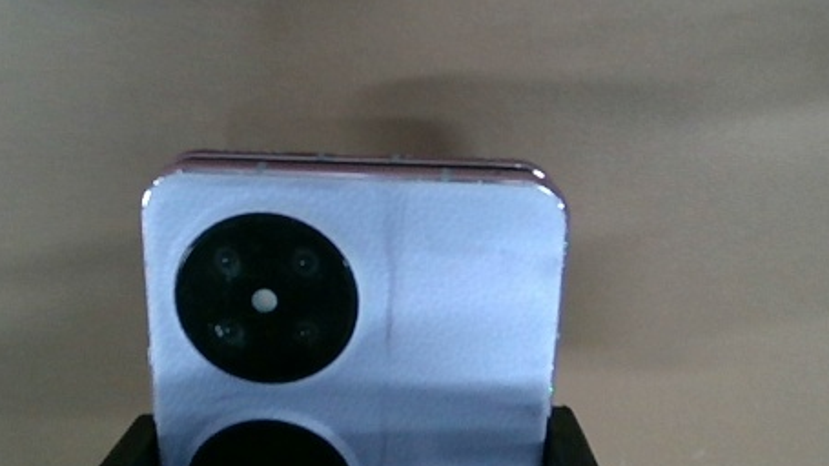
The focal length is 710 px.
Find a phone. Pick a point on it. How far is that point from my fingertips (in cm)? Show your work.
Where the fingertips would meet: at (355, 430), depth ≈ 16.4 cm
Phone: at (354, 312), depth ≈ 11.7 cm
Ahead = object depth - fingertip depth = 11.7 - 16.4 = -4.7 cm
Right of the fingertips ≈ 0.3 cm
Down from the fingertips ≈ -3.7 cm
Straight-line distance = √(ahead² + right² + down²) = √((-4.7)² + 0.3² + (-3.7)²) = 6.0 cm
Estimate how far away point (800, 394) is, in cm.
20.4
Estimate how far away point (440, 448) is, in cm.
12.5
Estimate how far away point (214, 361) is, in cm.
12.0
